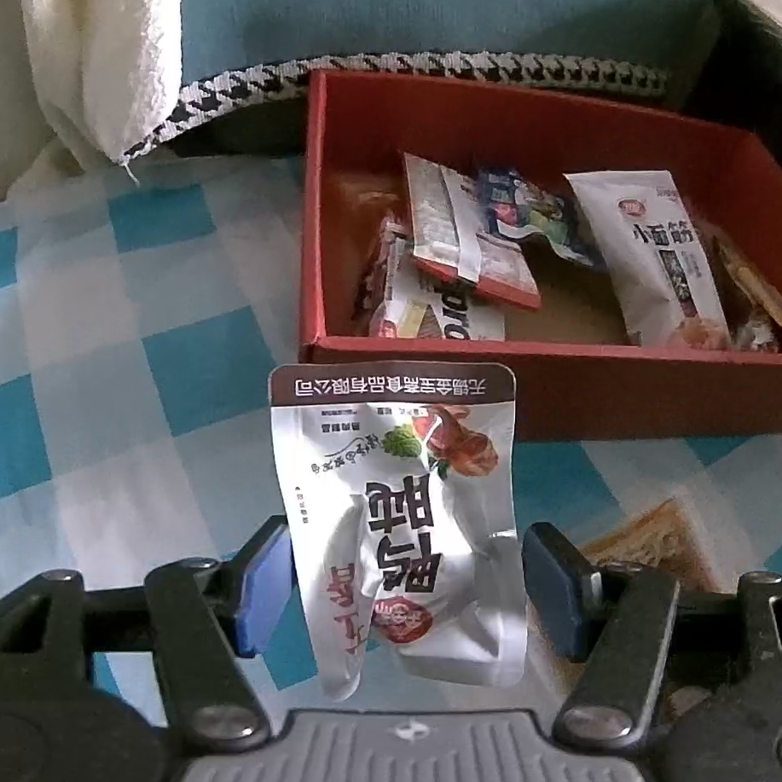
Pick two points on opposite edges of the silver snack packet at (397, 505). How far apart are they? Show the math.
Physical size ~ 8.0 cm
Opposite edges: (390, 361), (407, 669)
Apparent size = sqrt((407 - 390)**2 + (669 - 361)**2) = 308 px
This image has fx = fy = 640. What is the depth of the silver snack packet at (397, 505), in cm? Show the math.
Depth = focal length * physical size / apparent size = 640 * 8.0 / 308 = 16.6 cm
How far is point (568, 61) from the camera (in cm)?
35.6
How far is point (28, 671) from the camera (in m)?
0.061
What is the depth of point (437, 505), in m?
0.158
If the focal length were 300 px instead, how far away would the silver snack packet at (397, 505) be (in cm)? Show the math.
Depth = focal length * physical size / apparent size = 300 * 8.0 / 308 = 7.8 cm
